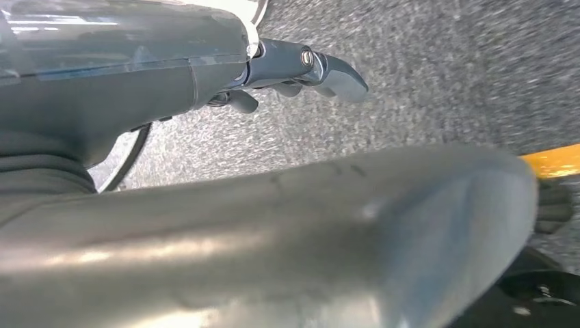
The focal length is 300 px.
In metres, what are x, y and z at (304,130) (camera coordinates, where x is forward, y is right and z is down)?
(0.790, 0.035, -0.098)

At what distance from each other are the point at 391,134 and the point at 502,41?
254mm

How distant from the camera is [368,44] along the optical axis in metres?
0.660

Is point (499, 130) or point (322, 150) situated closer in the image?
point (499, 130)

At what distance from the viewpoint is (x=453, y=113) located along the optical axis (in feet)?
1.893

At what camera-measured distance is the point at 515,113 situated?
0.517 metres

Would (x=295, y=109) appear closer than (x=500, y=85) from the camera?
No

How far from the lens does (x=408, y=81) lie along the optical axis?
61.9cm

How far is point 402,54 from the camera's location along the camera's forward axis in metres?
0.619

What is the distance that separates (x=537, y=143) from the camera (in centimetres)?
50.4

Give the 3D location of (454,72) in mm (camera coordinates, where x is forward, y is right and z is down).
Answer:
(566, 316, -182)

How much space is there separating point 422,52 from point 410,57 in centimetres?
2.3

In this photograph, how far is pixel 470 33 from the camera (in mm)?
543

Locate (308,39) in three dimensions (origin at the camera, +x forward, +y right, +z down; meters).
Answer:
(0.749, 0.044, -0.324)

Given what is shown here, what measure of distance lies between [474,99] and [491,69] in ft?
0.189

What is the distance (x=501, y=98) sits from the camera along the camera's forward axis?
20.73 inches

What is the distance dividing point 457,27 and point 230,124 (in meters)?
0.669

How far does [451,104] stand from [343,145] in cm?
25.0

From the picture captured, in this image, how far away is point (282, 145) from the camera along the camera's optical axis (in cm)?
84.1

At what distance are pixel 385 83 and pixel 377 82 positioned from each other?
0.064ft
